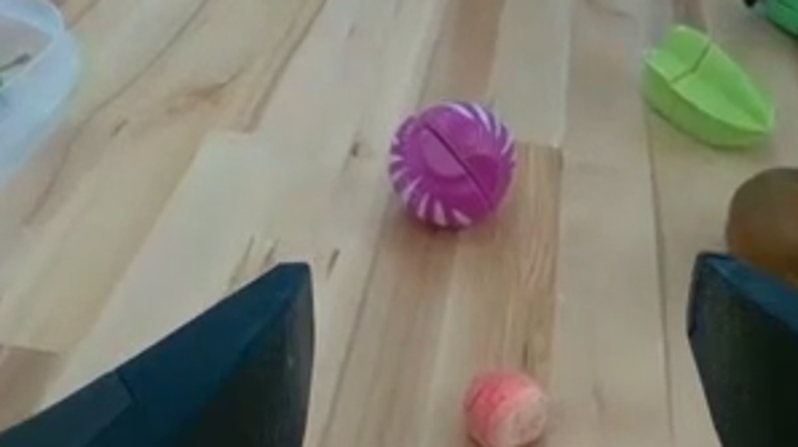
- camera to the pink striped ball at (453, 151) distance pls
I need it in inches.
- Approximately 14.5 in
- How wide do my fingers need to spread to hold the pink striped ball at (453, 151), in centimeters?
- Approximately 5.3 cm
